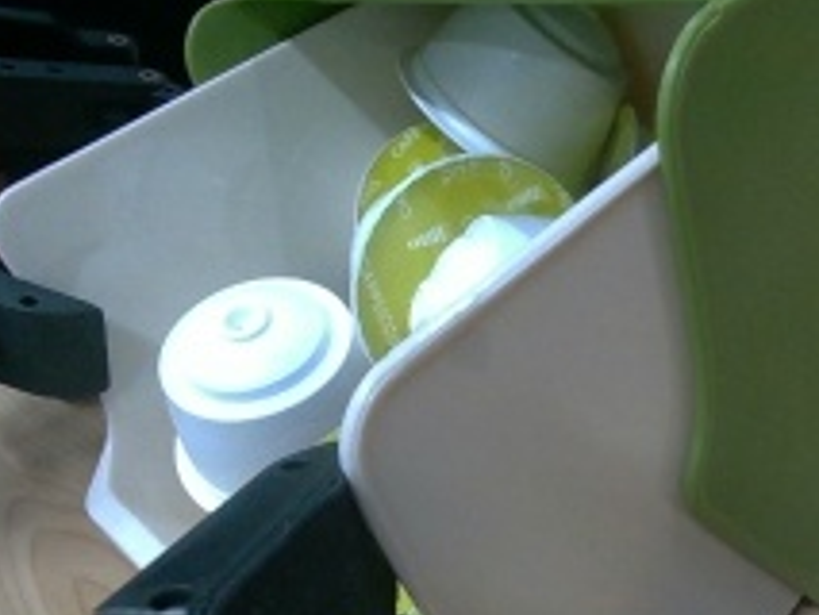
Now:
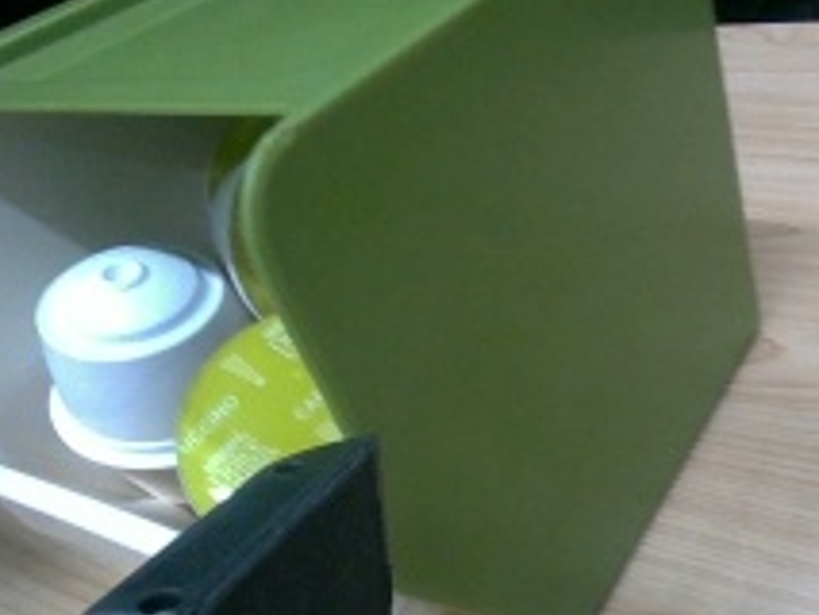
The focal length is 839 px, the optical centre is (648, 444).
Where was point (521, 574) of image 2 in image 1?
out of view
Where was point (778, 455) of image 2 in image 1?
out of view
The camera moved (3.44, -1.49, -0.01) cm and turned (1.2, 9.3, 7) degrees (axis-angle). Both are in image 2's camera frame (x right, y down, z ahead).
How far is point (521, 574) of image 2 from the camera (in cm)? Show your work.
Match in image 1: out of view, so can't triangulate
Depth ≈ 16.9 cm
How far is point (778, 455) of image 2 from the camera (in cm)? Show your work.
Match in image 1: out of view, so can't triangulate
Depth ≈ 22.2 cm
